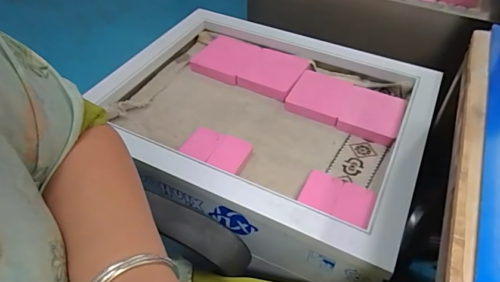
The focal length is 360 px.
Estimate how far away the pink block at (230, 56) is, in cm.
70.9
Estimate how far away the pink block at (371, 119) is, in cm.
60.2
